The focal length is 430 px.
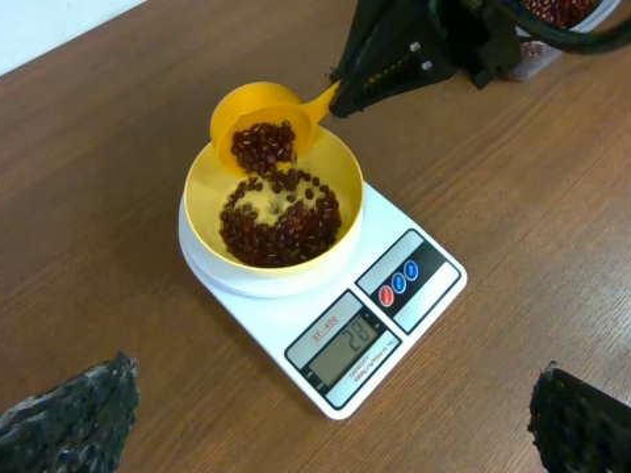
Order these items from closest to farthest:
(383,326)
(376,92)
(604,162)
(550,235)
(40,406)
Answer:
(40,406)
(376,92)
(383,326)
(550,235)
(604,162)

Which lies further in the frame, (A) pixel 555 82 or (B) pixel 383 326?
(A) pixel 555 82

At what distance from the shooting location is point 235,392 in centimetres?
31.1

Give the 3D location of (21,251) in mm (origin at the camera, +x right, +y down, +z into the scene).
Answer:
(-243, 13, 367)

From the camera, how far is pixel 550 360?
12.32 inches

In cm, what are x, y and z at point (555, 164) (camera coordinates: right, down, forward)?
(22.9, -6.8, 39.1)

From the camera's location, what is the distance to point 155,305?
1.122 feet

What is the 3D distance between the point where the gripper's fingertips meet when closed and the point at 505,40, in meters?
0.210

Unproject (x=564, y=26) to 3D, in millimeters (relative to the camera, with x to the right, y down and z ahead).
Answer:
(259, -218, 425)

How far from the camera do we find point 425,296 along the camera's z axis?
0.322 m

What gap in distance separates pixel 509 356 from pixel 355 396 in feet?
0.405

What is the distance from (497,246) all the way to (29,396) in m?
0.377

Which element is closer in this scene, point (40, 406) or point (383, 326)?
point (40, 406)

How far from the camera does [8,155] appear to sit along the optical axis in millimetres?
412

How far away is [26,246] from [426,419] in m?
0.349

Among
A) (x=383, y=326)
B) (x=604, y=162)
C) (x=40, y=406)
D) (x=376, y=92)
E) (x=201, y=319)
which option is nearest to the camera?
(x=40, y=406)

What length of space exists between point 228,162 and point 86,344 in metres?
0.182

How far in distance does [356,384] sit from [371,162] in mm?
202

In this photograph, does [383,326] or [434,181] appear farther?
[434,181]

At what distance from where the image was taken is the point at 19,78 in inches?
18.01

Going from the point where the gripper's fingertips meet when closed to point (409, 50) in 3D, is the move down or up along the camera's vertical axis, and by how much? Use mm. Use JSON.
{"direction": "up", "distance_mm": 142}

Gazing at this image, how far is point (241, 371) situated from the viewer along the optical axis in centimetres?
31.7

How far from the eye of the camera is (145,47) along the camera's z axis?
47.4cm

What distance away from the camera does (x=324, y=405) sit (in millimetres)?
290

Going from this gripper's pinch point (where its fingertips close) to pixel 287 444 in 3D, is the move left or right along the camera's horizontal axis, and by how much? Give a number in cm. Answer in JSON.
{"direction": "left", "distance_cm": 2.4}

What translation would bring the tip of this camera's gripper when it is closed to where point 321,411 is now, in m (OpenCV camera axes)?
(0.000, 0.091, 0.208)

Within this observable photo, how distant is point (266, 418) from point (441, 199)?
232 millimetres
